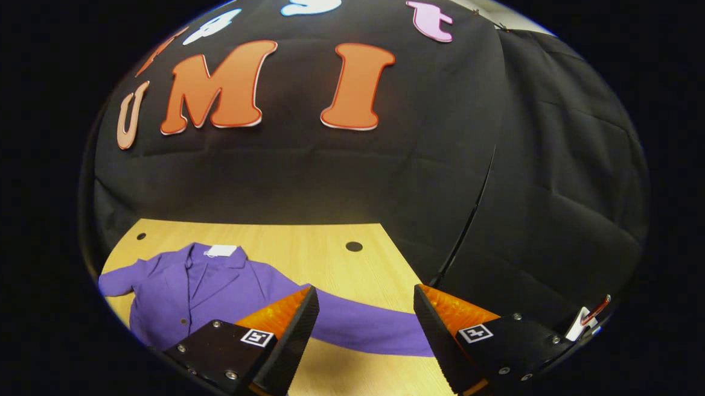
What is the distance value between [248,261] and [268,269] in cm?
7.4

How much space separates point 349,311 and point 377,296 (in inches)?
3.37

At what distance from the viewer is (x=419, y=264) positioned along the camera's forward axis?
0.83m

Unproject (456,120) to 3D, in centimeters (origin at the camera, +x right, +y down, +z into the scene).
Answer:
(32.6, -28.8, 51.2)

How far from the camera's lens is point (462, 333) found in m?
0.06

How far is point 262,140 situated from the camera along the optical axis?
0.46 meters

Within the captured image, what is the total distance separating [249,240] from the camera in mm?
542

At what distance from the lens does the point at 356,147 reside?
0.53 meters

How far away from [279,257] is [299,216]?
0.643 ft

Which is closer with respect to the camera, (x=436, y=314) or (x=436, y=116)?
(x=436, y=314)

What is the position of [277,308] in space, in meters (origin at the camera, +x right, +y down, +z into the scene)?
(-0.049, 0.079, 0.098)

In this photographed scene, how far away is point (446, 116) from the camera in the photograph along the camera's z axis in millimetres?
504

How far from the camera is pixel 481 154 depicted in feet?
1.86

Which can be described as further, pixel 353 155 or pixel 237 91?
pixel 353 155

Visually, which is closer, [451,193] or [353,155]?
[353,155]

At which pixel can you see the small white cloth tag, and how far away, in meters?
(221, 250), 0.445 meters

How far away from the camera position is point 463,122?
1.686ft

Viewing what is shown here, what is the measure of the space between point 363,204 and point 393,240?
24.5 centimetres

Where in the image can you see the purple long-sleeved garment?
(172,286)
